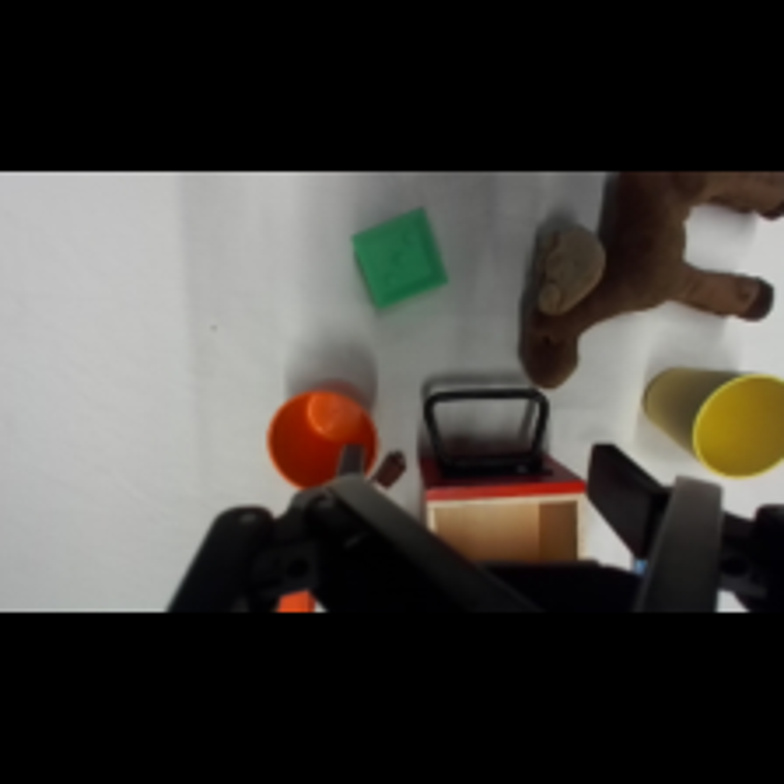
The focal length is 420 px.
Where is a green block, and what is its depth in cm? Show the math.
Position in the image: (397, 260)
Endpoints: (366, 271), (435, 246)
Size in the image = √((435 − 366)² + (271 − 246)²) = 73 px
True size ≈ 5.3 cm
Depth = focal length × true size / size in the image = 420 × 5.3 / 73 = 30.5 cm
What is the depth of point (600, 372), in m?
0.381
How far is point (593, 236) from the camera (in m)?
0.304
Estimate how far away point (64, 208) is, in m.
0.346
